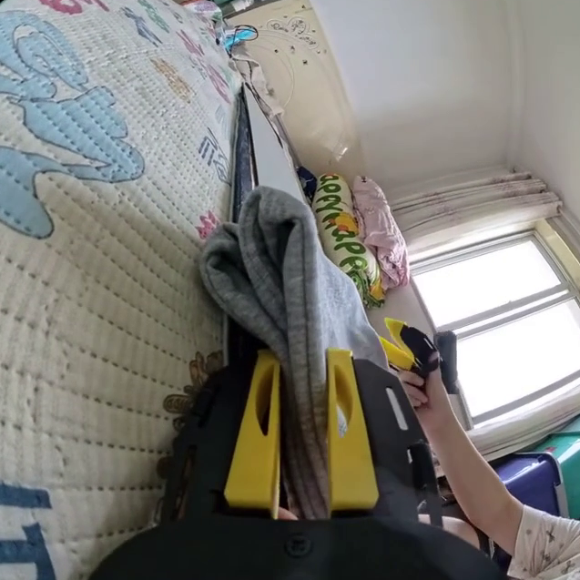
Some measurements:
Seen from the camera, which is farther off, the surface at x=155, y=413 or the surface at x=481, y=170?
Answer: surface at x=481, y=170
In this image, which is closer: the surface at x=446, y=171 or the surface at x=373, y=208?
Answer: surface at x=373, y=208
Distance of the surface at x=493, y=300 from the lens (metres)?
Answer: 1.72
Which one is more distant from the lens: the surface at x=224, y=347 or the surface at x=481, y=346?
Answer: surface at x=481, y=346
